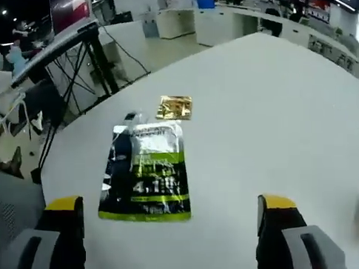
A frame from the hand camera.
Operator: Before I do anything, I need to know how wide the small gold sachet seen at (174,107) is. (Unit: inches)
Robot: 2.5 in
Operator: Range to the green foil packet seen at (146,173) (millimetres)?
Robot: 203 mm
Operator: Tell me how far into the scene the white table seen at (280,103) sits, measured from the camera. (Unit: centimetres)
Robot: 26.1 cm
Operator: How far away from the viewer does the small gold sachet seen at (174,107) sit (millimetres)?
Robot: 292 mm
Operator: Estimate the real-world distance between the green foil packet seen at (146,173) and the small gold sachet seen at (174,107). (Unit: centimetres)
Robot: 14.1 cm
